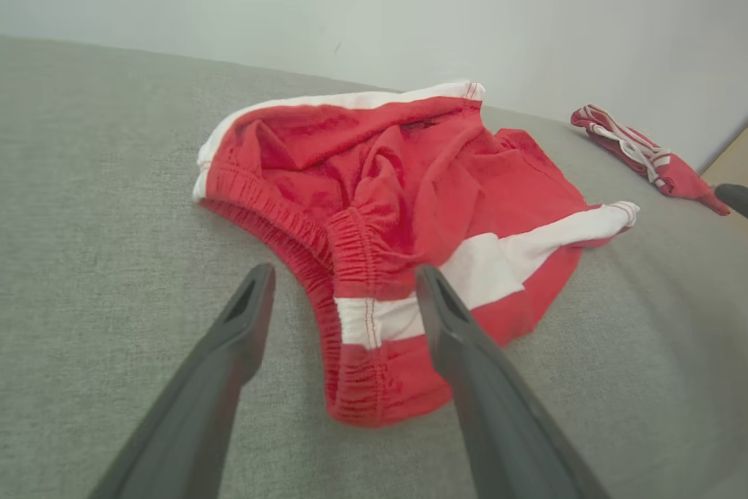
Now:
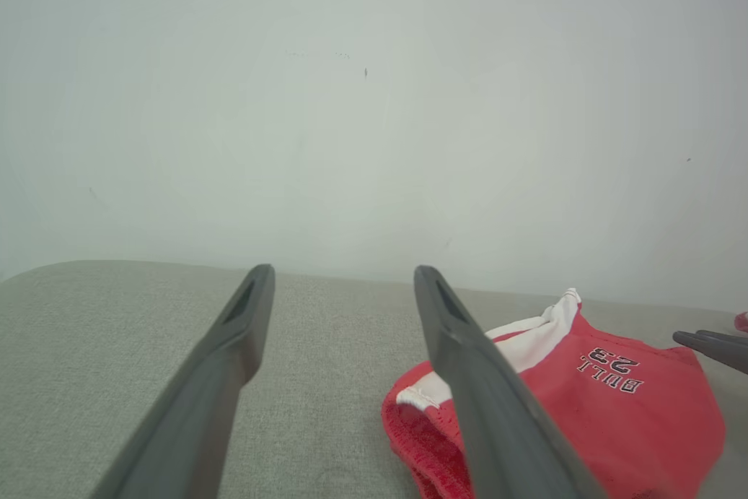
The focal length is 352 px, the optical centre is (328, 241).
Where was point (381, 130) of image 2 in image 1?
out of view
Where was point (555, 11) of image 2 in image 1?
out of view
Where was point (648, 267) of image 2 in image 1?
[517, 90]
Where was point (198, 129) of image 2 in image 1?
out of view
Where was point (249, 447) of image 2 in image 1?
[104, 135]
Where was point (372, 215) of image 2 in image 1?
[259, 9]
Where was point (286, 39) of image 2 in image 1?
out of view
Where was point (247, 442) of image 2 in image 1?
[103, 133]
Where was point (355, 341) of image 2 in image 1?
[223, 87]
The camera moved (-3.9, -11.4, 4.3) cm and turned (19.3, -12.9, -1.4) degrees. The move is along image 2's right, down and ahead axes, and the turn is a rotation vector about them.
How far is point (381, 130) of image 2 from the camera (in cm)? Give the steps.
Match in image 1: out of view, so can't triangulate
Depth ≈ 51.8 cm
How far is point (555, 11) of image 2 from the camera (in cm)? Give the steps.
Match in image 1: out of view, so can't triangulate
Depth ≈ 46.4 cm
